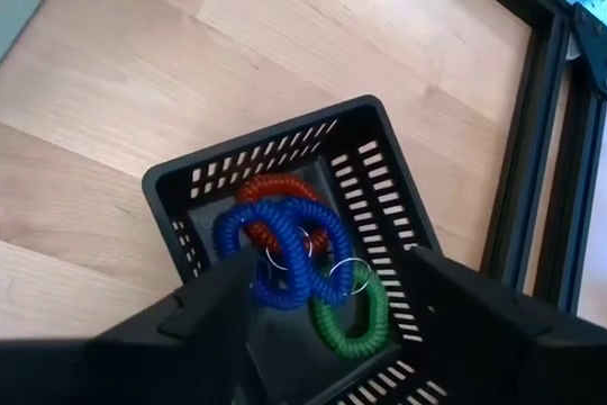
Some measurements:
the green coil separation from fingertips (inches):
4.4
